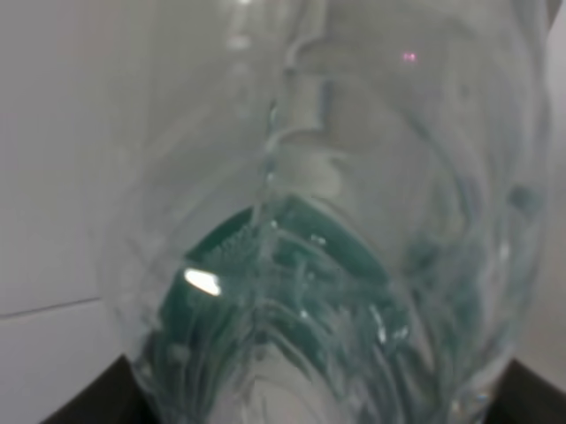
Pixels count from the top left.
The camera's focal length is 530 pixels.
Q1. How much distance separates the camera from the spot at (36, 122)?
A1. 9 inches

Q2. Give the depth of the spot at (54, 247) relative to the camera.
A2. 10 inches

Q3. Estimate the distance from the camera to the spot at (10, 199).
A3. 10 inches

